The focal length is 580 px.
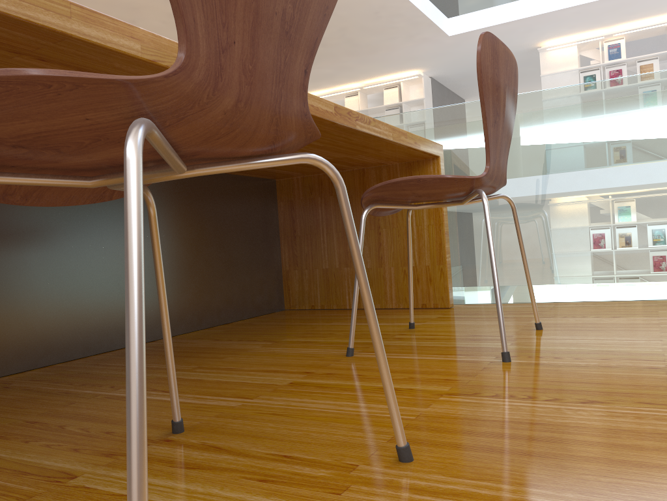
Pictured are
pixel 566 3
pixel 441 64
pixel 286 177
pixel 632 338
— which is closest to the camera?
pixel 632 338

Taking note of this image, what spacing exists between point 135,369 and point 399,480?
38 cm

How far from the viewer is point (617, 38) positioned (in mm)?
7364

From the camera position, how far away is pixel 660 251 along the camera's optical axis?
1.95 m

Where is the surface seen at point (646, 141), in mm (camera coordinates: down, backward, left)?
(-369, -1952, -1057)

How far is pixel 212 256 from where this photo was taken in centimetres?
208

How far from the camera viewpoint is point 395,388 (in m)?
1.03

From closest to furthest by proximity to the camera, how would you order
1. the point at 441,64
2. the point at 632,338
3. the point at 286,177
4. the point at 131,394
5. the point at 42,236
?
1. the point at 131,394
2. the point at 632,338
3. the point at 42,236
4. the point at 286,177
5. the point at 441,64

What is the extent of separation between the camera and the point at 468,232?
220 cm

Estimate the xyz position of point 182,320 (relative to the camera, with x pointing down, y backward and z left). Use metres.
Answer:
(0.23, -1.93, 0.51)

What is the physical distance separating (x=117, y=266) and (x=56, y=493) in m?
1.12

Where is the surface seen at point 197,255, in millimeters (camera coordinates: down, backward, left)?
(17, -2009, 475)

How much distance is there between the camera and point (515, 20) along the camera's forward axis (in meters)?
6.79

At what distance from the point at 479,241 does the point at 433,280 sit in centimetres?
24

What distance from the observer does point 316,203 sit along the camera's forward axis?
7.79ft

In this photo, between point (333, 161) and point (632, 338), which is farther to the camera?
point (333, 161)

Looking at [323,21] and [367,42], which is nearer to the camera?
[323,21]

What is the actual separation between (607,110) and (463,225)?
631mm

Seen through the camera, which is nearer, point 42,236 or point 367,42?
point 42,236

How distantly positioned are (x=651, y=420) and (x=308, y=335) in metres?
1.07

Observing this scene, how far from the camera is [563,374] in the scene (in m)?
1.04

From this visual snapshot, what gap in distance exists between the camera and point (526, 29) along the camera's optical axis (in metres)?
7.09

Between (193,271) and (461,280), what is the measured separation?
100 centimetres
